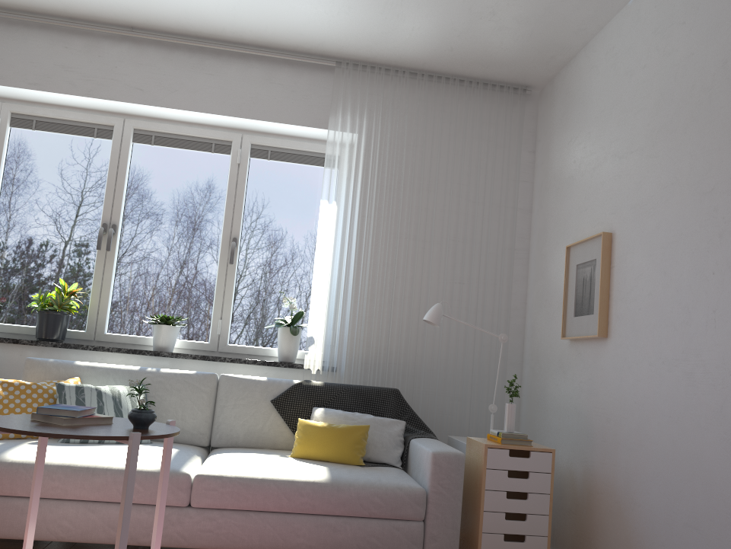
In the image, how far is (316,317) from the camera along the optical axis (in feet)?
13.6

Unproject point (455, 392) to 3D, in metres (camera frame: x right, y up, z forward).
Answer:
(0.56, -0.74, 4.22)

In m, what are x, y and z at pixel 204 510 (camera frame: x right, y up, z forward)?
(-0.70, -1.02, 2.92)

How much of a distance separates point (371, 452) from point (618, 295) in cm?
145

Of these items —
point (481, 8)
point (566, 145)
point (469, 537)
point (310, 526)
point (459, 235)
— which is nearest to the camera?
point (310, 526)

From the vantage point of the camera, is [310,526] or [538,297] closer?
[310,526]

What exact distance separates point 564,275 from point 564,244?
0.60ft

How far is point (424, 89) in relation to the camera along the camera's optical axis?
4401 mm

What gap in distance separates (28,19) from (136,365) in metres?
2.20

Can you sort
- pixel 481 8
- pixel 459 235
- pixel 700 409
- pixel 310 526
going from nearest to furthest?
1. pixel 700 409
2. pixel 310 526
3. pixel 481 8
4. pixel 459 235

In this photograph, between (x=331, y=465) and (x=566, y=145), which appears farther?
(x=566, y=145)

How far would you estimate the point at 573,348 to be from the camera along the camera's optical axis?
12.0ft

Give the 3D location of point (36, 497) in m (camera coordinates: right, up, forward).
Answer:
(-1.20, -0.82, 2.46)

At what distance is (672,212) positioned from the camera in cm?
285

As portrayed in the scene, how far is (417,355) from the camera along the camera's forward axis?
13.8 feet

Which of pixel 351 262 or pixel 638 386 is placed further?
pixel 351 262

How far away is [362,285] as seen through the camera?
166 inches

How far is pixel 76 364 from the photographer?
145 inches

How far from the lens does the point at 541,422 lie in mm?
3965

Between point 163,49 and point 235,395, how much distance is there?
2.23 m

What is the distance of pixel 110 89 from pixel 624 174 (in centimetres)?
307

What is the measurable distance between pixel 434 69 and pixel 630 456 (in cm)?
268

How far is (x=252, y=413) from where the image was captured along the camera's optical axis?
3.70m
